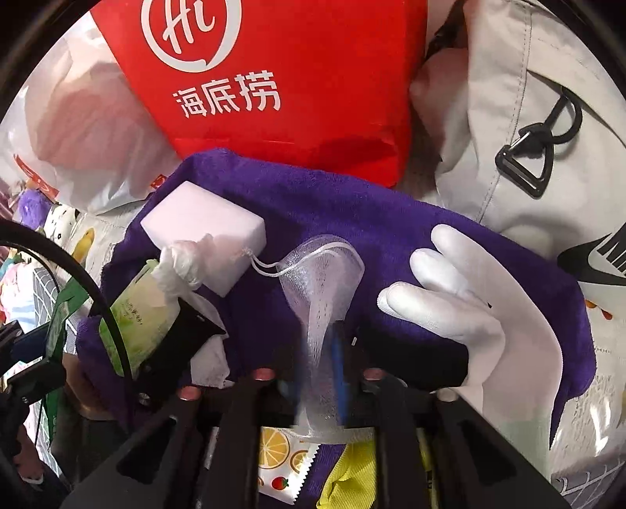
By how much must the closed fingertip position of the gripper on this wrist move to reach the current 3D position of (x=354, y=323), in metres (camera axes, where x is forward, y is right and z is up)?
(0.005, 0.019, 0.004)

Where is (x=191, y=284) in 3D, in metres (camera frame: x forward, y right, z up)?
(0.117, -0.069, -0.010)

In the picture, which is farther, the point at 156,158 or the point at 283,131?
the point at 156,158

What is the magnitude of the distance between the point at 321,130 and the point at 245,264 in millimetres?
93

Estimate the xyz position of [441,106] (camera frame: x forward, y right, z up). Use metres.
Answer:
(0.111, 0.077, 0.100)

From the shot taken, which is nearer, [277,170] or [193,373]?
[193,373]

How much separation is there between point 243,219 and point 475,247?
13.3 cm

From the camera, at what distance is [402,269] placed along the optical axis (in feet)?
0.466

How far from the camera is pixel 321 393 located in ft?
0.348

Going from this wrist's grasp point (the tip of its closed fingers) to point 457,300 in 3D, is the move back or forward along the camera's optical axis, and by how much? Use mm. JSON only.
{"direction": "back", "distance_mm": 26}

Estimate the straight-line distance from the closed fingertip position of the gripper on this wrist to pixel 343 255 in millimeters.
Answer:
46

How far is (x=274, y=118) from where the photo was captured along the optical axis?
0.124 meters

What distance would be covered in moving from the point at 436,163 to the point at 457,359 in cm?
13.8

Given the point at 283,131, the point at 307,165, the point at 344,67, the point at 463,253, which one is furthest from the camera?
the point at 307,165

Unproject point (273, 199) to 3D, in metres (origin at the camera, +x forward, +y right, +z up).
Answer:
(0.161, -0.031, 0.047)

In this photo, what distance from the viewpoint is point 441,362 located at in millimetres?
115

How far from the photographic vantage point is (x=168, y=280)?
10.8cm

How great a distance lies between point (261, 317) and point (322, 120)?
0.398ft

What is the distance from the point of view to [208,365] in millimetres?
121

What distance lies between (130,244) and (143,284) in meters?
0.041

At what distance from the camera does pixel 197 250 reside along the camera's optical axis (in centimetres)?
11.1

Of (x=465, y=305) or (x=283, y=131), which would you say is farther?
(x=283, y=131)

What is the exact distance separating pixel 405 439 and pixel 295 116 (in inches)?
6.04

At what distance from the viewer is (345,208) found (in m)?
0.147

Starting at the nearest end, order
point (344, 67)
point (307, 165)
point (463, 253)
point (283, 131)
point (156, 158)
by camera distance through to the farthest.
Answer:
point (344, 67), point (463, 253), point (283, 131), point (307, 165), point (156, 158)

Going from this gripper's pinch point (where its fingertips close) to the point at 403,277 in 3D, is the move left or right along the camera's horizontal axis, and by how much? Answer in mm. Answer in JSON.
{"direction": "right", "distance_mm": 51}

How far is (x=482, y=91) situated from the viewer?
80 mm
